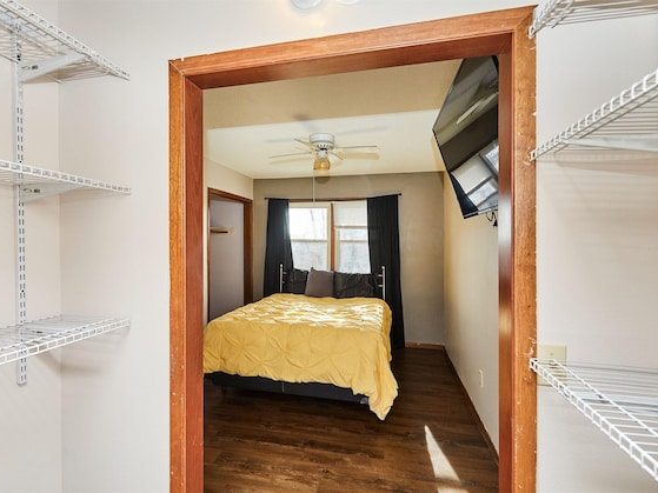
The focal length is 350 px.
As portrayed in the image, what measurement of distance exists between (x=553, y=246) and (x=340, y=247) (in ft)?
14.9

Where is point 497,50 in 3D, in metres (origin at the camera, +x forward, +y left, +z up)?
(1.07, -0.49, 0.58)

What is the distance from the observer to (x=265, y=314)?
11.5ft

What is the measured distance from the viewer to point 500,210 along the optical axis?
1.12 metres

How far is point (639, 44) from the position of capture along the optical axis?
935 millimetres

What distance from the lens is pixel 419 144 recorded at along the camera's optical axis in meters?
3.74

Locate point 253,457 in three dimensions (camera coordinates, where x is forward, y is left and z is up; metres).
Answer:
(2.30, 0.50, -1.40)

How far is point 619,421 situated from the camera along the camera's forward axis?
0.84 metres

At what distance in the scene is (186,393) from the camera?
3.81 ft

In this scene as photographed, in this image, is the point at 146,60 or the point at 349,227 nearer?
the point at 146,60

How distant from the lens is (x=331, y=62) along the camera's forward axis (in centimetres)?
110

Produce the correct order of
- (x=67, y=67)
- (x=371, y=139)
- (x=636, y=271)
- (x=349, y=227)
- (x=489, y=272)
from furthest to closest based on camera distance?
1. (x=349, y=227)
2. (x=371, y=139)
3. (x=489, y=272)
4. (x=67, y=67)
5. (x=636, y=271)

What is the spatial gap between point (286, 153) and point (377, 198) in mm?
1745

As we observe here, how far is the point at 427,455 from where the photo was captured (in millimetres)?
2393

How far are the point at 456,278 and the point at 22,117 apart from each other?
157 inches

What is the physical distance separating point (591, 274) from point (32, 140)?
1779mm

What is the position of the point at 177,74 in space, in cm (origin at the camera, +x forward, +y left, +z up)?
(116, 52, 58)

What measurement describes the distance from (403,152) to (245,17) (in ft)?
10.4

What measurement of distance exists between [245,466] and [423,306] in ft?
11.7

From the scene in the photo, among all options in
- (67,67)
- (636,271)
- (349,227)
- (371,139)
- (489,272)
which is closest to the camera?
(636,271)

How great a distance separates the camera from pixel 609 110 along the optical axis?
1.92ft

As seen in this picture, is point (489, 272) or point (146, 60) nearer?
point (146, 60)

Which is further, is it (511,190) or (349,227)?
(349,227)
